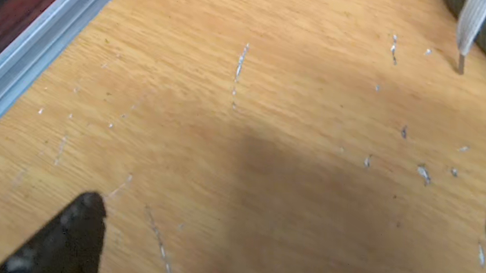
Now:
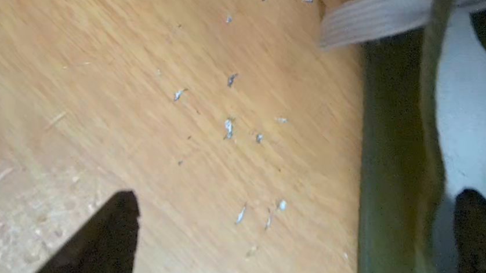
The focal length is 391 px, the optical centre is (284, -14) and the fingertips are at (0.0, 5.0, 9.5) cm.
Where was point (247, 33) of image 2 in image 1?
[396, 91]
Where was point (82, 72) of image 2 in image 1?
[277, 175]
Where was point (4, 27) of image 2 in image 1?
[199, 162]
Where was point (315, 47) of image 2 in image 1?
[453, 80]
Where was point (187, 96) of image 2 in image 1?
[375, 160]
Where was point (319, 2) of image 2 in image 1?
[436, 50]
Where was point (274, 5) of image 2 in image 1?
[404, 64]
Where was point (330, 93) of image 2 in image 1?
out of view
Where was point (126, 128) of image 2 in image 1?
[335, 211]
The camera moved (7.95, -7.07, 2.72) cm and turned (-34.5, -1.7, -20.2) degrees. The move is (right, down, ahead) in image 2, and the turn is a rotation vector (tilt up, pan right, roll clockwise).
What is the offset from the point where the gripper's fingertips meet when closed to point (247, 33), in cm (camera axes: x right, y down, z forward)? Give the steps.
Same point in image 1: (396, 91)
Lens distortion: small
Without the rotation = (396, 91) rotated by (34.5, 1.7, 20.2) degrees = (407, -111)
Parallax in x = 407 - 247 = 160 px
Pixels from centre = 407 - 284 = 123 px
Depth = (focal length × move right - pixels from centre × move ahead) / parallax = (391 × 7.95 - 123 × 2.72) / 160 = (3108.45 - 334.56) / 160 = 2773.89 / 160 = 17.3 cm
Right of the camera ≈ -1.6 cm
Down from the camera ≈ 1.9 cm
Offset = (right, down, depth) - fingertips = (-1.6, 1.9, 17.3) - (0.0, 5.0, 9.5) = (-1.6, -3.1, 7.8) cm
Between the fingers? no
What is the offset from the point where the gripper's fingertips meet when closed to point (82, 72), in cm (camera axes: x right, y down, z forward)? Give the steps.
Same point in image 1: (277, 175)
Lens distortion: small
Without the rotation = (277, 175) rotated by (34.5, 1.7, 20.2) degrees = (270, -80)
Parallax in x = 270 - 82 = 188 px
Pixels from centre = 270 - 284 = -14 px
Depth = (focal length × move right - pixels from centre × move ahead) / parallax = (391 × 7.95 - (-14) × 2.72) / 188 = (3108.45 - (-38.08)) / 188 = 3146.53 / 188 = 16.7 cm
Right of the camera ≈ -8.7 cm
Down from the camera ≈ 3.4 cm
Offset = (right, down, depth) - fingertips = (-8.7, 3.4, 16.7) - (0.0, 5.0, 9.5) = (-8.7, -1.6, 7.2) cm
Between the fingers? no
